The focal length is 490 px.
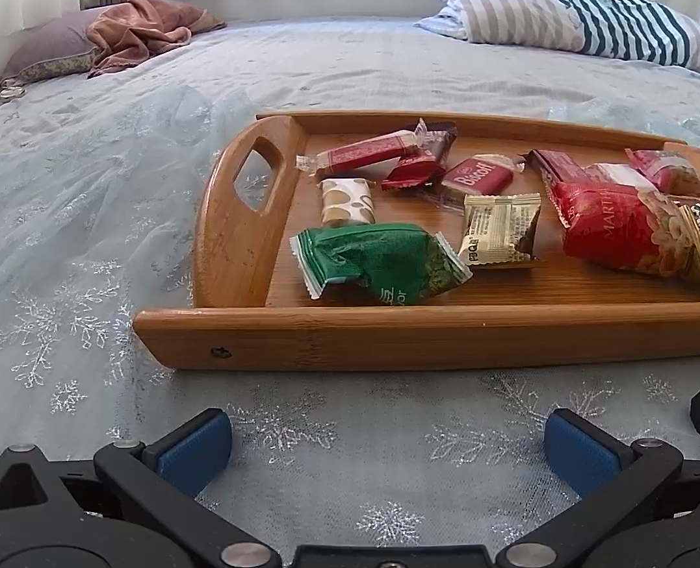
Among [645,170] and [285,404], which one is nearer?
[285,404]

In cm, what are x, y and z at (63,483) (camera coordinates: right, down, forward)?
(-5.5, 3.7, 7.4)

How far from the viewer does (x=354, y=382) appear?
169 mm

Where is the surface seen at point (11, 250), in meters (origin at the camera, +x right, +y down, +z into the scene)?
(-0.203, -0.021, 0.238)

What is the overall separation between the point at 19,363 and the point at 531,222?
0.798 ft

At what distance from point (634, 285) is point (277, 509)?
183 mm

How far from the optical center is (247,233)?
21.7cm

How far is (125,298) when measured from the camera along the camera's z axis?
0.686ft

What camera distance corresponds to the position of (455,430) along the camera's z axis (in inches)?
5.92

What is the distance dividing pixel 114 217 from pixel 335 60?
57.7cm

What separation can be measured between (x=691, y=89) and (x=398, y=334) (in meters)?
1.09

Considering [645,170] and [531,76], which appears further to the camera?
[531,76]

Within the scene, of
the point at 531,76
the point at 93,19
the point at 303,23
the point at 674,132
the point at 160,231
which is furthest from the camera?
the point at 303,23

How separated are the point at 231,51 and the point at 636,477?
3.248 ft

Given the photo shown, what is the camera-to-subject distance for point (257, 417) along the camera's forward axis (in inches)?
6.23

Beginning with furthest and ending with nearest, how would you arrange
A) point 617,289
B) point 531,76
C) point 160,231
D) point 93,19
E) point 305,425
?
point 93,19 > point 531,76 > point 160,231 > point 617,289 > point 305,425

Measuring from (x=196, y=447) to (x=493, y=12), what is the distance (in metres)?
1.17

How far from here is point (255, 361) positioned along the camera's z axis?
169 mm

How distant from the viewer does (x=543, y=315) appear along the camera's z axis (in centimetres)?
15.9

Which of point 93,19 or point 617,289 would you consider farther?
point 93,19

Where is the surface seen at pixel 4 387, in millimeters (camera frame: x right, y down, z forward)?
(-144, 41, 160)

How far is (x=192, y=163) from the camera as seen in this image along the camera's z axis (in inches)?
11.54

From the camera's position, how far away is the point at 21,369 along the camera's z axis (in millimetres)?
170
